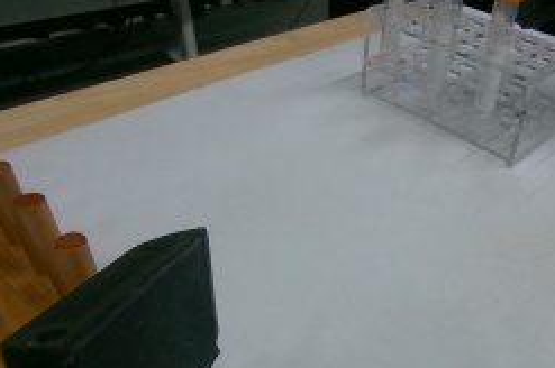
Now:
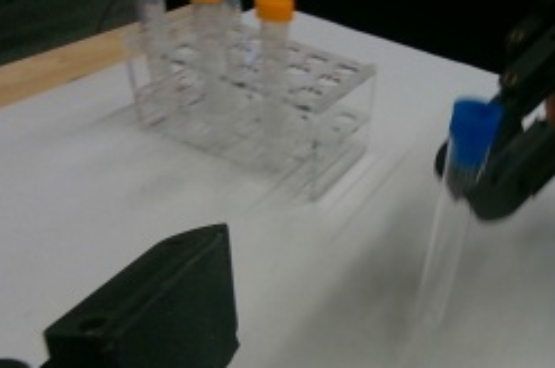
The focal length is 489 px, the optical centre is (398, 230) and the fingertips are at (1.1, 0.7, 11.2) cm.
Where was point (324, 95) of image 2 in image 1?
[538, 69]
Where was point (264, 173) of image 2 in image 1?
[467, 137]
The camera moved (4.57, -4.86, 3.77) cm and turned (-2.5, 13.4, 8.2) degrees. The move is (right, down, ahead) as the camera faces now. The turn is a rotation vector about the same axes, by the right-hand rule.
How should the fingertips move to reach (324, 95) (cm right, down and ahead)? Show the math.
In image 1: (538, 69)
Lens distortion: small
With the camera's turn undone = (538, 69) rotated by (2.5, -13.4, -8.2) degrees = (396, 41)
Disparity in x = 396 - 324 = 72 px
Pixels from centre = 396 - 398 = -2 px
Depth = (focal length * move right - pixels from centre * move ahead) / disparity = (489 * 4.57 - (-2) * 3.77) / 72 = (2234.73 - (-7.54)) / 72 = 2242.27 / 72 = 31.1 cm
Right of the camera = (x - centre x) * depth / focal length = (324 - 398) * 31.1 / 489 = -4.7 cm
Down from the camera = (y - centre y) * depth / focal length = (95 - 230) * 31.1 / 489 = -8.6 cm
Offset = (right, down, depth) - fingertips = (-4.7, -8.6, 31.1) - (1.1, 0.7, 11.2) = (-5.8, -9.3, 19.9) cm
Between the fingers? no
